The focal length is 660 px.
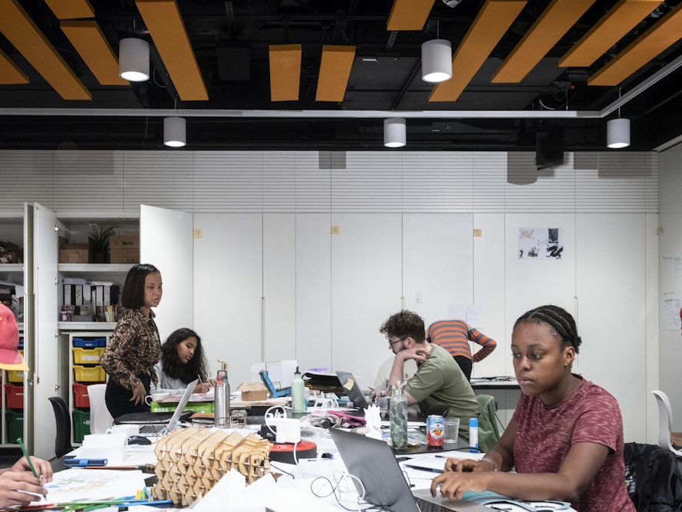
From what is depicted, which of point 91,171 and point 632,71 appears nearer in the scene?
point 632,71

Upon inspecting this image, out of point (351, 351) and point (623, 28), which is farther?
point (351, 351)

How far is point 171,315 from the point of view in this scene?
21.6ft

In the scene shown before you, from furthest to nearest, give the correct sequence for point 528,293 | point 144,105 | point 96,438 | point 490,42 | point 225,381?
point 528,293
point 144,105
point 490,42
point 225,381
point 96,438

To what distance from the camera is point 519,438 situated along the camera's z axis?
2.52 m

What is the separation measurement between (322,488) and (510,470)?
0.87 metres

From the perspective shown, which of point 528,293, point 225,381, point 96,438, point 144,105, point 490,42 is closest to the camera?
point 96,438

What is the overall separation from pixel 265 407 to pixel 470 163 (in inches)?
164

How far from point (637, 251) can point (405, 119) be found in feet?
9.94

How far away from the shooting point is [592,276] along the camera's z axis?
734 centimetres

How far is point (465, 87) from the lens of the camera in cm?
584

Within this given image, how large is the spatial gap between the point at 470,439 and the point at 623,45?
359cm

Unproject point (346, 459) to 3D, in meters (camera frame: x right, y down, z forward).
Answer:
(0.02, 0.71, 2.25)

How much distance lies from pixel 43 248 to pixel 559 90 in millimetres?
5075

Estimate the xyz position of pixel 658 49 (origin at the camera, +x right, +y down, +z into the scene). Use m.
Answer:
(2.14, -1.39, 4.55)

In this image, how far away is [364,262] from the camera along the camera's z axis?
724 centimetres

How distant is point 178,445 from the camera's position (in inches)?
83.8

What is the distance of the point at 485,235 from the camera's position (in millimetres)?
7326

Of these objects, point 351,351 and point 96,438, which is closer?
point 96,438

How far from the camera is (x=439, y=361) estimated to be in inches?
156

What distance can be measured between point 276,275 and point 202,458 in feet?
16.8

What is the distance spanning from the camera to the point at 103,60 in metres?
4.66

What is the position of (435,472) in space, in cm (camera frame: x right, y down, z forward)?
(37, 85, 255)
